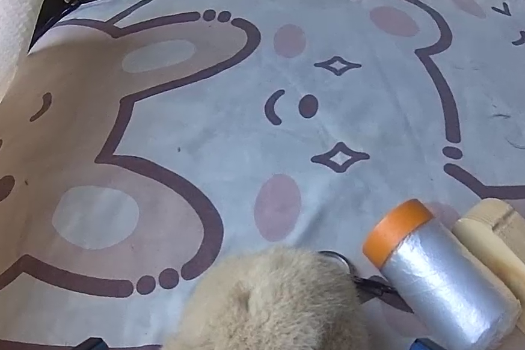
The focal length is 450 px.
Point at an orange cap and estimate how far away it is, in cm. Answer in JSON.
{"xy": [405, 218], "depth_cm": 22.5}
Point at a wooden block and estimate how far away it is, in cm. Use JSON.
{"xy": [505, 243], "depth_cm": 21.2}
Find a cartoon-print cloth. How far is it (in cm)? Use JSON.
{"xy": [171, 131], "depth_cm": 31.8}
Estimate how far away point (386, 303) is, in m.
0.244
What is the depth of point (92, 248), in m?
0.274
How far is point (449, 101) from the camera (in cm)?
32.4
